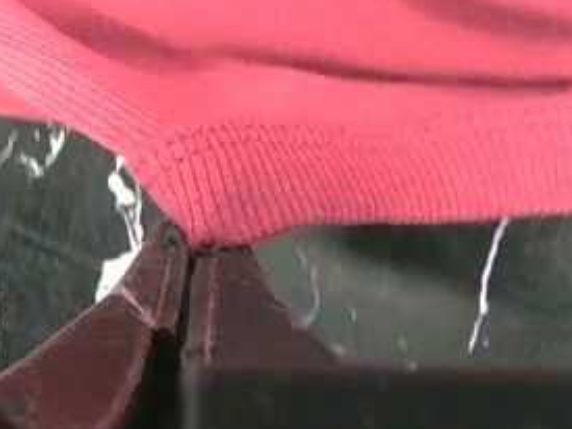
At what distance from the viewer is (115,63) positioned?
0.192 m

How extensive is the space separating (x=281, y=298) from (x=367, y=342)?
2.3 cm

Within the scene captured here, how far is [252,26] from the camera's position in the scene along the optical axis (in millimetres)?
193

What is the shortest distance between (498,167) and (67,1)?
10.4cm

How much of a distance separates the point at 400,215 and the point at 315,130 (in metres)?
0.025

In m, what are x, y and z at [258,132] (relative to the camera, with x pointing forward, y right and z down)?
(0.179, -0.006, -0.016)

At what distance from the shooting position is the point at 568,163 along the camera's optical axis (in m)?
0.181

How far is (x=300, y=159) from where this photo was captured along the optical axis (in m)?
0.180

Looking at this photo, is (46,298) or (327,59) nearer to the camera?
(327,59)

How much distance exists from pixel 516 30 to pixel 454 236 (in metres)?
0.048

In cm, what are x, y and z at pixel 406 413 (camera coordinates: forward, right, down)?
(3.4, 0.4, 0.7)

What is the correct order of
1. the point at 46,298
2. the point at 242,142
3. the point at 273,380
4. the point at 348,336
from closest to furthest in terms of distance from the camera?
1. the point at 273,380
2. the point at 242,142
3. the point at 348,336
4. the point at 46,298

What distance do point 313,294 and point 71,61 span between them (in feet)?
0.258

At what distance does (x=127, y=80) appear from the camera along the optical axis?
0.187 m

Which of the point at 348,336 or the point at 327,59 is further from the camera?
the point at 348,336

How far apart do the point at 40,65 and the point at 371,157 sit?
0.239 ft

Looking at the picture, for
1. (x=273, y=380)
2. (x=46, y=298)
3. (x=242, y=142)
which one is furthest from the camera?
(x=46, y=298)

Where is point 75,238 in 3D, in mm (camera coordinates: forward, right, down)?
(232, -54, 6)

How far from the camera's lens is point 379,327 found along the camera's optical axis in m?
0.215

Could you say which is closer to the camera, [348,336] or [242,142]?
[242,142]

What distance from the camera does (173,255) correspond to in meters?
0.124

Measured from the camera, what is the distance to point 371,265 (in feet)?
0.693

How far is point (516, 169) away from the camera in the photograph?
18.3cm
